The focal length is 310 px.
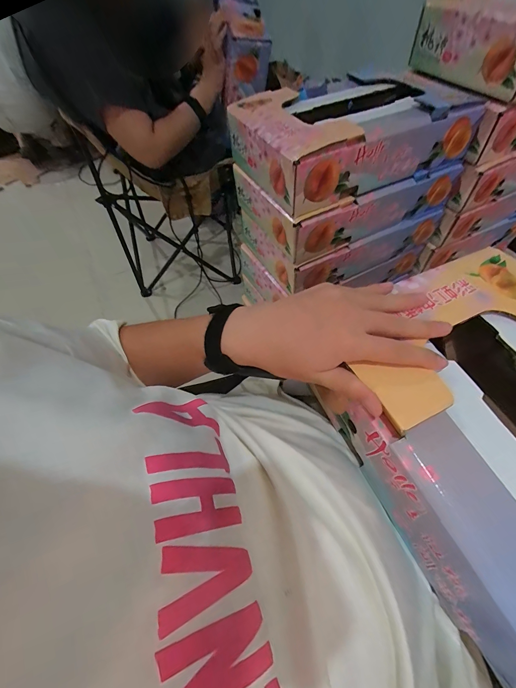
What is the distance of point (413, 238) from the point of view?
2.455 feet

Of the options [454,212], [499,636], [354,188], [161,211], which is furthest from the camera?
[161,211]

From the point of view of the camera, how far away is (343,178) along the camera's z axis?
532mm

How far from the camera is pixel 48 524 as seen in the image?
13.1 centimetres

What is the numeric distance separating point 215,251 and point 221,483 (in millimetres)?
1298

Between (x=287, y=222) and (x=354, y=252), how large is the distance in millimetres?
190

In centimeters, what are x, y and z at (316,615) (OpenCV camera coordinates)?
(3.6, 16.8, 19.2)

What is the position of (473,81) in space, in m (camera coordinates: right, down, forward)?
(0.418, -0.509, 0.604)

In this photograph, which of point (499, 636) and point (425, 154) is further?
point (425, 154)

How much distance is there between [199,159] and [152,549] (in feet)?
3.575

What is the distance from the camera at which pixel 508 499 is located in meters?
0.214

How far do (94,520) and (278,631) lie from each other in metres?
0.131

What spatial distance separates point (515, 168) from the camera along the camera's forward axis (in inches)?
27.26

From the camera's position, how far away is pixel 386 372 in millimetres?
259

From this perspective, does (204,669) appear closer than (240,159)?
Yes

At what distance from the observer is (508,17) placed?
536 mm

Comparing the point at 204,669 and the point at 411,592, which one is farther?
the point at 411,592

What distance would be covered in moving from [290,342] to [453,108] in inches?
23.45

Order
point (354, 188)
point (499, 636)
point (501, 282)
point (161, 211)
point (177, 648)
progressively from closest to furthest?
1. point (177, 648)
2. point (499, 636)
3. point (501, 282)
4. point (354, 188)
5. point (161, 211)

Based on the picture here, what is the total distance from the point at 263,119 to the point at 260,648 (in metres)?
0.674

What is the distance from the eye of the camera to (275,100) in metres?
0.570

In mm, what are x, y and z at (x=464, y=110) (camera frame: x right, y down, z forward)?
(376, -425, 566)

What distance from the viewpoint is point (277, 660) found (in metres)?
0.176
